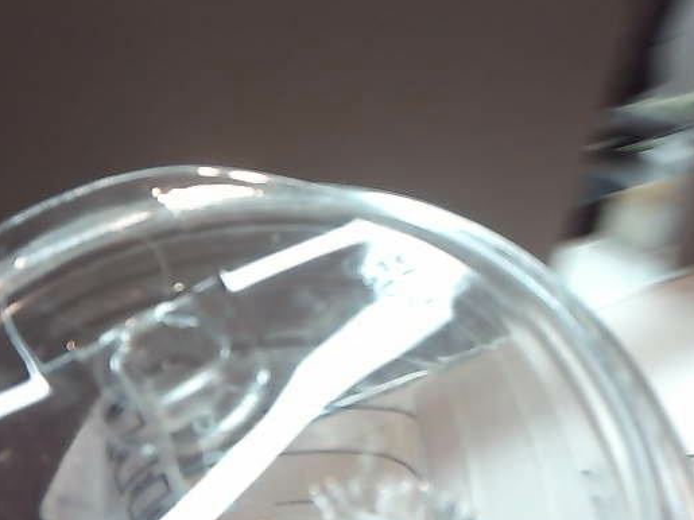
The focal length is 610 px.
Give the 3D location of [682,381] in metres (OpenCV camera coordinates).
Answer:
(0.330, 0.120, 0.612)

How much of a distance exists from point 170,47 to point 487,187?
290mm

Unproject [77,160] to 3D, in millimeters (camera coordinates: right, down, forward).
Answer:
(-140, -52, 318)

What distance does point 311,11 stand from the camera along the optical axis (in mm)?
357

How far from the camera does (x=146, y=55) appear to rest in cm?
31.6

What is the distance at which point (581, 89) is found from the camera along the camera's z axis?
1.722 feet

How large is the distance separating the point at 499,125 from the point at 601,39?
4.56 inches

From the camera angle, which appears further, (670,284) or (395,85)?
(670,284)

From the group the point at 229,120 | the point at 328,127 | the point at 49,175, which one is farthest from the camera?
the point at 328,127

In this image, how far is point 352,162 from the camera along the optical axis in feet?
1.385

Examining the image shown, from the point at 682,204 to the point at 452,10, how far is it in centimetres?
48.3

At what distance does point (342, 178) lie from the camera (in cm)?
42.4

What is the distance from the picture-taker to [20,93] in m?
0.291

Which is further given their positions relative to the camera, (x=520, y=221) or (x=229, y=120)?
(x=520, y=221)

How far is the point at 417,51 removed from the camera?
41.1 cm

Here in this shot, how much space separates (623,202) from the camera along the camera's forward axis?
85.4 centimetres

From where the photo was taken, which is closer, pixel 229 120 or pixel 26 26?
pixel 26 26

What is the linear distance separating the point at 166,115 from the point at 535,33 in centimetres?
28.6

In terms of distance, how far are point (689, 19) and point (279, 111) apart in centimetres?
67.3

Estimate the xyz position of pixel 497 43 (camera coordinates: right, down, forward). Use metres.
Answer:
(0.108, -0.155, 0.448)

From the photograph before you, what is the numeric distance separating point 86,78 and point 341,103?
15.5 cm

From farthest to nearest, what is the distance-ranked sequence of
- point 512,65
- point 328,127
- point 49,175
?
point 512,65 → point 328,127 → point 49,175

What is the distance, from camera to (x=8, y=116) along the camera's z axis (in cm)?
29.2
